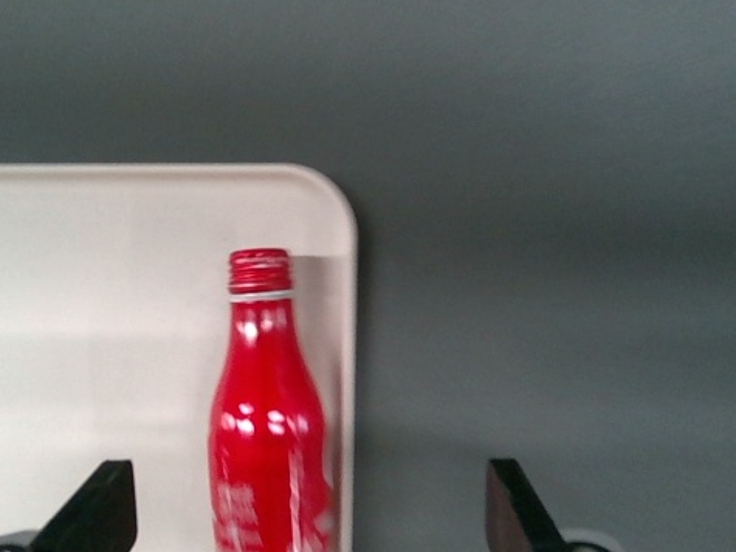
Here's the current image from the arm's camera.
Input: Is the surface at (510, 92) less than 23 centimeters away from where the picture was taken?
Output: no
Input: What's the spatial distance between the surface at (398, 67) and the surface at (725, 225)? A rough figure will do.
Output: 18 centimeters
Input: How far is the surface at (385, 419) from me, looking through this camera? A rough figure will do.
Output: 30 centimeters
Input: Is the surface at (725, 225) less than 40 centimeters out from the lens?
Output: yes
Input: How long would a straight line from the surface at (385, 419) to the surface at (729, 241) be? A rough figure will do.
Output: 19 centimeters
Input: From the camera, how far is the surface at (398, 67)? A rough figure will do.
Output: 30 centimeters
